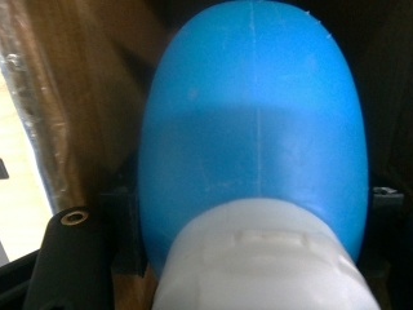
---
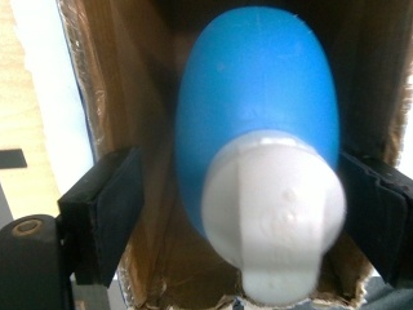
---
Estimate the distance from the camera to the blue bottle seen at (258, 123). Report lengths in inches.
2.6 in
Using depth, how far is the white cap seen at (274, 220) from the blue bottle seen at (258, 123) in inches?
1.0 in
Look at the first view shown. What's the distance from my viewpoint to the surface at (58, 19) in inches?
2.5 in
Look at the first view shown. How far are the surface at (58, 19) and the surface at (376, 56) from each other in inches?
3.6 in
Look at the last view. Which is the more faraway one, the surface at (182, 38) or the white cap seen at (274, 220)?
The surface at (182, 38)
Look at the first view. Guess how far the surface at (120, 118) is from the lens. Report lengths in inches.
3.4 in
